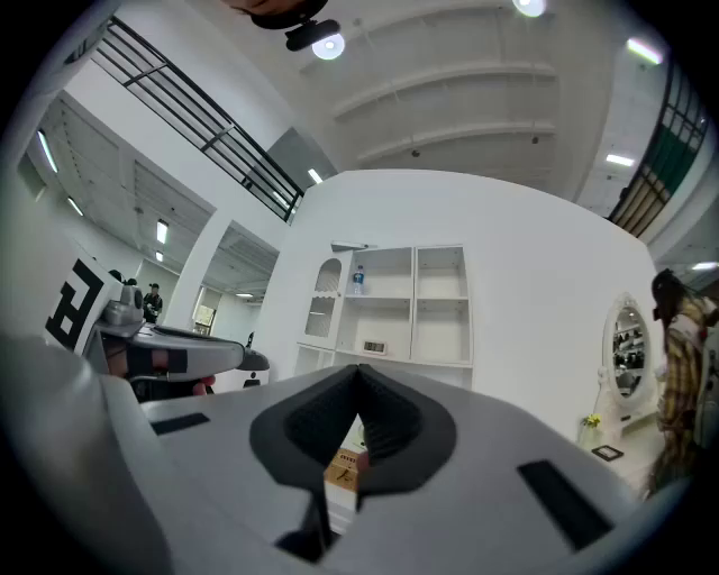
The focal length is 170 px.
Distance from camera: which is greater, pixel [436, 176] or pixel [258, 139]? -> pixel [258, 139]
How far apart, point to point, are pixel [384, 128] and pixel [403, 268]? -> roughly 4.18 metres
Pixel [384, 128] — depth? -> roughly 3.23 metres
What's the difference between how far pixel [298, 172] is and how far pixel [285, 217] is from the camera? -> roughly 1.28 metres
